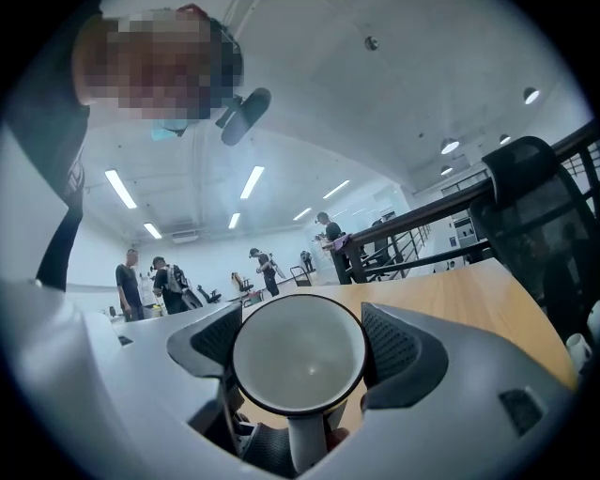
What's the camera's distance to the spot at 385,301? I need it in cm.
In this image, the depth of the spot at 385,301 is roughly 41.3 centimetres.

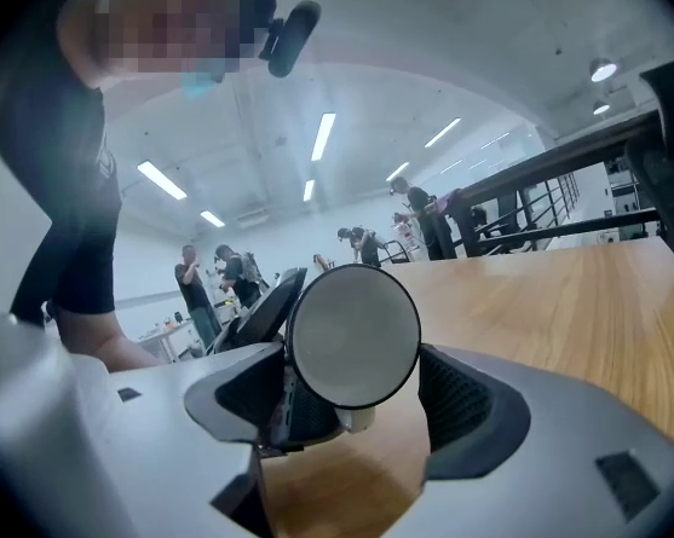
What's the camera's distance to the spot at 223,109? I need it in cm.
In this image, the depth of the spot at 223,109 is roughly 185.9 centimetres.

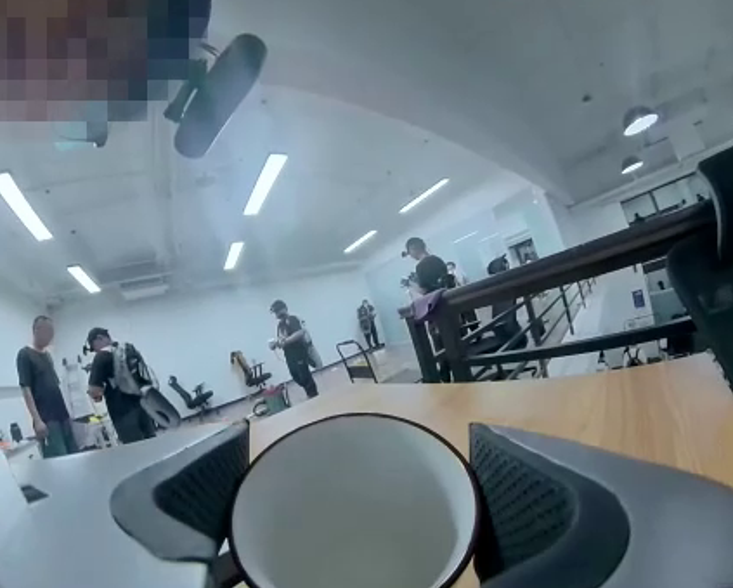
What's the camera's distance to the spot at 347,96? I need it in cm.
In this image, the depth of the spot at 347,96 is roughly 127.3 centimetres.

